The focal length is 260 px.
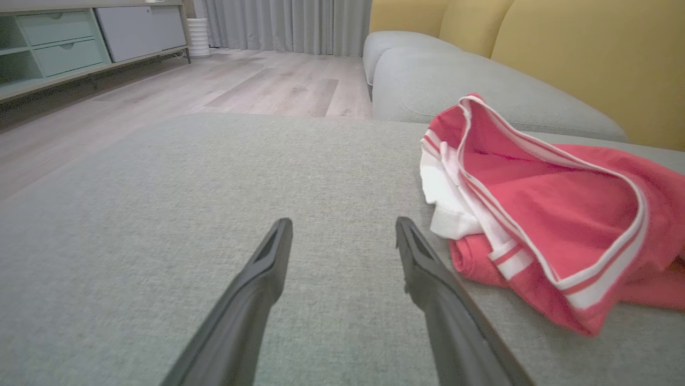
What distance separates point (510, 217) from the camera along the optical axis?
162 mm

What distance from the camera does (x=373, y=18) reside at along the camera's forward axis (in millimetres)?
2370

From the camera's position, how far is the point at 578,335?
14.2cm

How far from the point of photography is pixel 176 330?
0.14 m

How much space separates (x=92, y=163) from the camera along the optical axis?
280mm

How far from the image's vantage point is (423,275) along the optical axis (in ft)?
0.26

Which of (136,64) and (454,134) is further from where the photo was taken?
(136,64)

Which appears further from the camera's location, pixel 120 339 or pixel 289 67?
pixel 289 67

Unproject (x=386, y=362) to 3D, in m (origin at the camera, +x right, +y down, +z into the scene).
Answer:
(0.022, 0.079, 0.132)

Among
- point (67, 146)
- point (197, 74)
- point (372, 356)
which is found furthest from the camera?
point (197, 74)

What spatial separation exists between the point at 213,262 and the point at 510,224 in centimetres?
19.2

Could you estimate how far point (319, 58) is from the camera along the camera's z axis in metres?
2.98

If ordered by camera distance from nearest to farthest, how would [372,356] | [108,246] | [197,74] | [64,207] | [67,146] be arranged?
[372,356], [108,246], [64,207], [67,146], [197,74]

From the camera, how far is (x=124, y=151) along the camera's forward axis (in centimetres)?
30.2

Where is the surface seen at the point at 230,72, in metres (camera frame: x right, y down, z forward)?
(-0.976, -1.173, 2.232)

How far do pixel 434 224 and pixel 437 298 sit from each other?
0.379 feet

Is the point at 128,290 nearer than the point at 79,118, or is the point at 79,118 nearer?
the point at 128,290

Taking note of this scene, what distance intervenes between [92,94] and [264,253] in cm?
233.2

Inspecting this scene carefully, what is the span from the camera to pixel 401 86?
2.401 ft

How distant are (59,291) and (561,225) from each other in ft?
1.04

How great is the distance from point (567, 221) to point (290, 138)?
0.28 m

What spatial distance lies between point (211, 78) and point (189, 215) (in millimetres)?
2305

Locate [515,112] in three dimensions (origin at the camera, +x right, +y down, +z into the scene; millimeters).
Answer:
(387, -215, 576)
